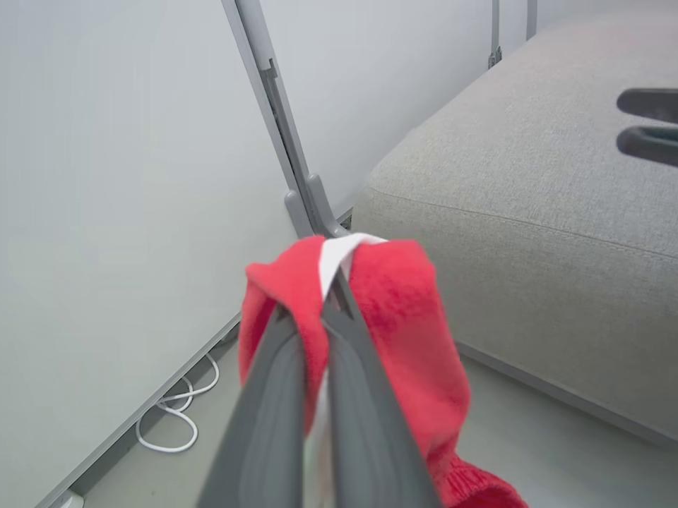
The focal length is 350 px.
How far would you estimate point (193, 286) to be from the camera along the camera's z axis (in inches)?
25.45

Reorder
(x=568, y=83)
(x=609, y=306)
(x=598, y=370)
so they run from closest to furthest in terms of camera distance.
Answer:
(x=609, y=306) < (x=598, y=370) < (x=568, y=83)

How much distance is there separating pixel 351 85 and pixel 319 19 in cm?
16.6

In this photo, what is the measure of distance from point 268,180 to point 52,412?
545 mm

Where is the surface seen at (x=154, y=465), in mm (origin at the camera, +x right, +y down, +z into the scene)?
(-340, 391, 619)

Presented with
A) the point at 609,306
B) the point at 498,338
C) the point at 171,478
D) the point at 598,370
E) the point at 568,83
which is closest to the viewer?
the point at 609,306

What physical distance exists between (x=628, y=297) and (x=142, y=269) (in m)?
0.646

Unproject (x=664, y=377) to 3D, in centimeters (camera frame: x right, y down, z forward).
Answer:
(31.6, 12.0, 33.3)

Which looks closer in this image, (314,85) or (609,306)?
(609,306)

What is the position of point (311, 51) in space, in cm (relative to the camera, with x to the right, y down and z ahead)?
(-5.7, -42.9, 70.4)

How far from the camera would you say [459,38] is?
114.3cm

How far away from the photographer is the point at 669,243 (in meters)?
0.303

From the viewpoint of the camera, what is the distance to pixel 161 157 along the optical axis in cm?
53.9

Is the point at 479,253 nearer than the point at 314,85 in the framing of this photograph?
Yes

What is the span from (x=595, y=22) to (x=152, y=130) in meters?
0.963

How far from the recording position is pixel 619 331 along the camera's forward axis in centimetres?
34.1

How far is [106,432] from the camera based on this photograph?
58.9 cm

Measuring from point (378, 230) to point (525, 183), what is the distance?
0.649ft

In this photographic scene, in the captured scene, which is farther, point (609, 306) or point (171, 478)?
point (171, 478)

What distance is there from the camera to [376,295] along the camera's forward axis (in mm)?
98

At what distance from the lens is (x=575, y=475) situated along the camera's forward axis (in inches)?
18.29

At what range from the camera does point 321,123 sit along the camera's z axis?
2.579 feet

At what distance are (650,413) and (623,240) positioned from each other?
200 millimetres
